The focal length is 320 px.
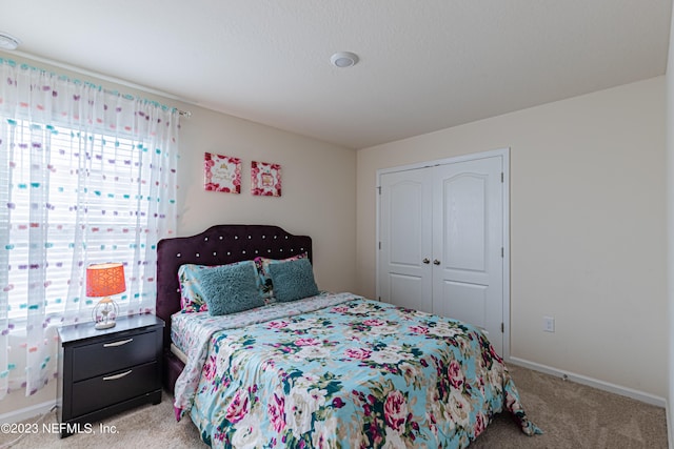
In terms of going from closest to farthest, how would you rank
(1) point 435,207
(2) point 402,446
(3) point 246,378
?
1. (2) point 402,446
2. (3) point 246,378
3. (1) point 435,207

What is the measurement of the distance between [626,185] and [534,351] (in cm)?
162

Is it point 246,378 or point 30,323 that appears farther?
point 30,323

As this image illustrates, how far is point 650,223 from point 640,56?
1.20 m

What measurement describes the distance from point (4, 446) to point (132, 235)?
144 centimetres

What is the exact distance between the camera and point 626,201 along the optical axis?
255 centimetres

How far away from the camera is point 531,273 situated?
3.03 metres

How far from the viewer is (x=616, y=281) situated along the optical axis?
8.47 ft

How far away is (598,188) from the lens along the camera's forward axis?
105 inches

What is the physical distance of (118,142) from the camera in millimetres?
2518

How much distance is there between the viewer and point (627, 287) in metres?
2.54

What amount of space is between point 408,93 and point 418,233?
1.75 metres

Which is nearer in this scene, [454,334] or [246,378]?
[246,378]

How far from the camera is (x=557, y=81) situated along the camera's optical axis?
97.8 inches

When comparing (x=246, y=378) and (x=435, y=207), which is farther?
(x=435, y=207)

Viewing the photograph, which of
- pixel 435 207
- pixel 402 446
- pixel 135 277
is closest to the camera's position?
pixel 402 446

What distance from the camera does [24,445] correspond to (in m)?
1.92

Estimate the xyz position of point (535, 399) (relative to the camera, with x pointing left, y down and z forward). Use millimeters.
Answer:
(-1516, 1335, 2473)

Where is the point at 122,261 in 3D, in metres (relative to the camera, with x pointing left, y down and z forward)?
(1.68, 0.29, 2.54)

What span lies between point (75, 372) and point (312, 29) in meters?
2.54

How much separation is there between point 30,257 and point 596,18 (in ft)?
12.1

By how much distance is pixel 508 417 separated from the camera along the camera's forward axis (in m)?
2.22

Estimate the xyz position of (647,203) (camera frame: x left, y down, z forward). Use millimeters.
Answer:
(-2355, -160, 2459)
